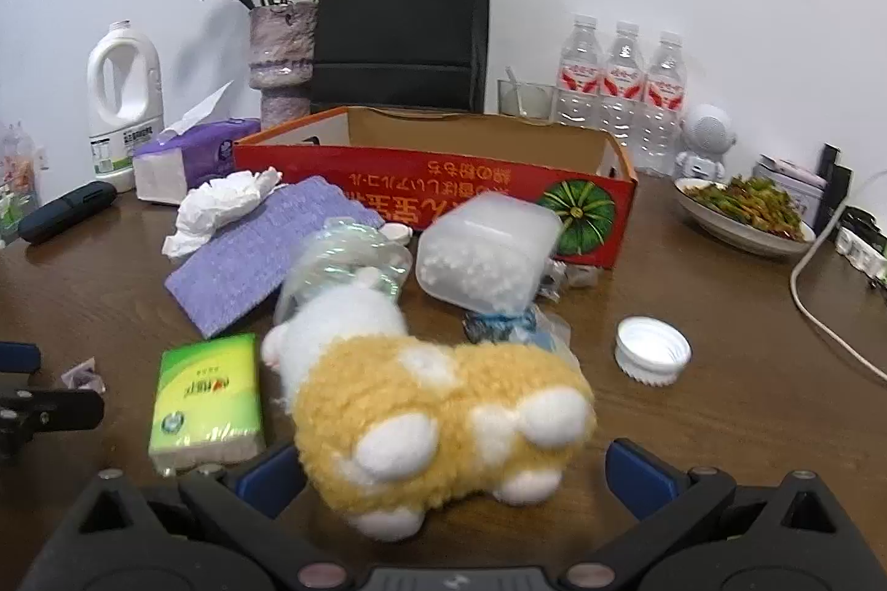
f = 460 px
**Question:** If we want the white-and-yellow plush sheep and the white bottle cap at <652, 351> less likely to touch, which way should the white bottle cap at <652, 351> be nudged sideways in the picture, left or right?
a) right
b) left
**Answer:** a)

**Question:** Pushing the white bottle cap at <652, 351> leftward: does that bring it nearer the image centre?
a) no
b) yes
**Answer:** b)

**Question:** If the camera faces along -z, as in OpenGL, which would have the smaller z coordinate, the white bottle cap at <652, 351> or the white-and-yellow plush sheep?
a) the white-and-yellow plush sheep
b) the white bottle cap
**Answer:** b)

